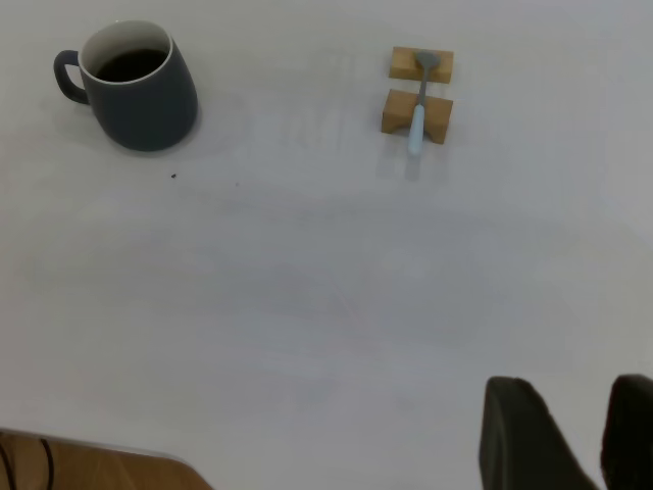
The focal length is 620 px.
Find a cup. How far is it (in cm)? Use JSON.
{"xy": [146, 112], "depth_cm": 53.7}
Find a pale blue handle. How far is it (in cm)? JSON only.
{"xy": [415, 137], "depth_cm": 54.7}
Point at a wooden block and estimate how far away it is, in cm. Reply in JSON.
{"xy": [404, 66], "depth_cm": 61.9}
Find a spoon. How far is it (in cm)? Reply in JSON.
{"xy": [430, 60], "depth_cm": 62.1}
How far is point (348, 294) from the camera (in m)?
0.506
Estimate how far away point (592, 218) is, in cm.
54.0
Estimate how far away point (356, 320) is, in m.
0.495
